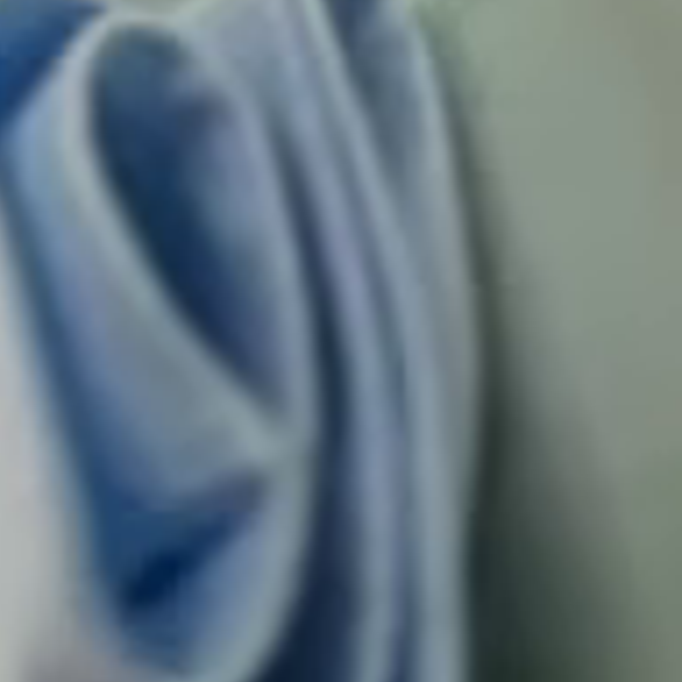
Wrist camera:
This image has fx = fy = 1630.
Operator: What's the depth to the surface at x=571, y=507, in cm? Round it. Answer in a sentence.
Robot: The surface at x=571, y=507 sits 15 cm from the camera.
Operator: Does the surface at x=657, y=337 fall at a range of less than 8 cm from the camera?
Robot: no
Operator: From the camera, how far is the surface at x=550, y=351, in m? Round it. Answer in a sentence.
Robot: The distance between the lens and the surface at x=550, y=351 is 0.14 m.
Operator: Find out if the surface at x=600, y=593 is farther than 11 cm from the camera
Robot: yes
